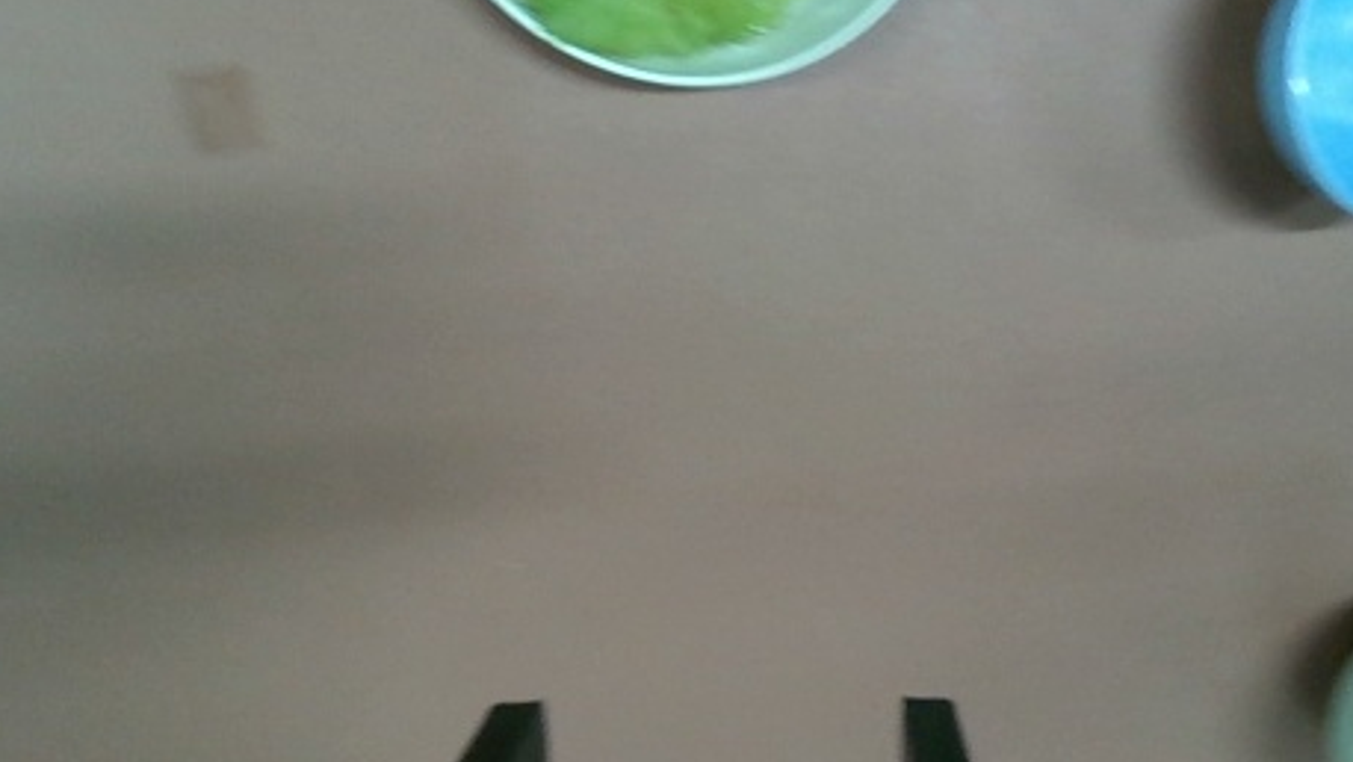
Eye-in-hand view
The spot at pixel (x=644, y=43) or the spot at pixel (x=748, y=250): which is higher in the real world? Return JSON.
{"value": "spot at pixel (x=644, y=43)"}

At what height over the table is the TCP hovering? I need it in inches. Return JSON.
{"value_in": 11.8}

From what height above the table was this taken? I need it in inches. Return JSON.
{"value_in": 17.6}

